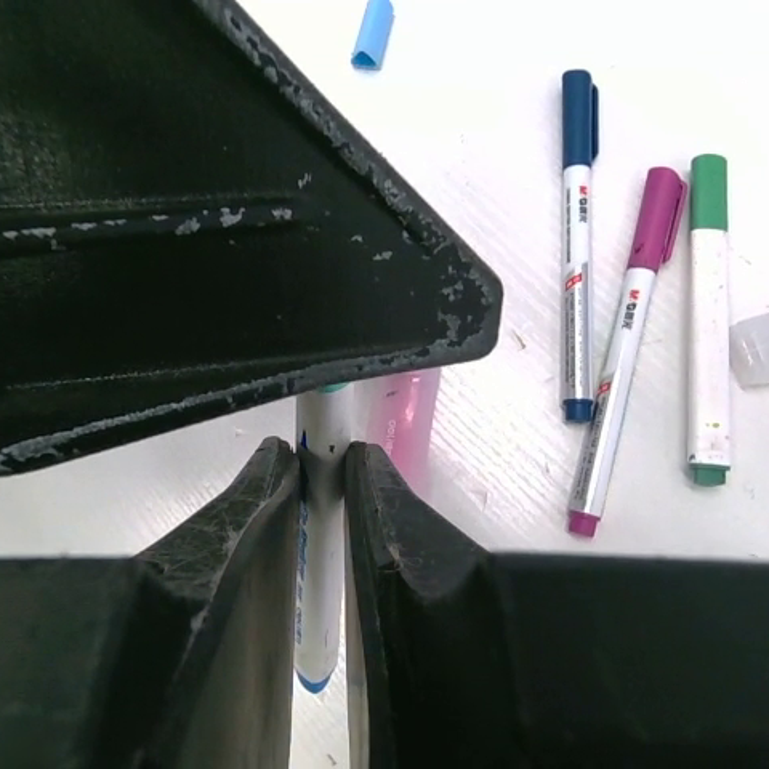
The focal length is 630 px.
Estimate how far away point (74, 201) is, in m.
0.067
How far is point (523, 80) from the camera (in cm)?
26.2
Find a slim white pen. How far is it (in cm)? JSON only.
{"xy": [664, 188], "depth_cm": 23.2}
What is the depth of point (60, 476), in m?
0.266
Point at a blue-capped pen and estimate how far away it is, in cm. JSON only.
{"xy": [579, 87], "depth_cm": 24.7}
